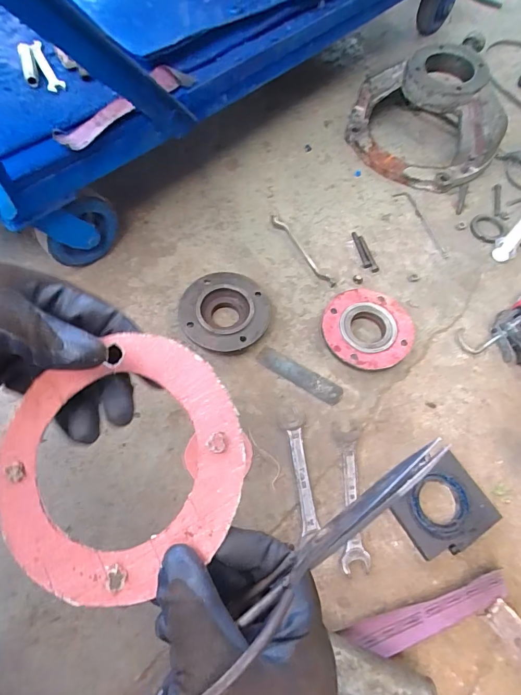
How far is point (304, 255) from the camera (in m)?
0.78
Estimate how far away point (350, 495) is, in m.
0.58
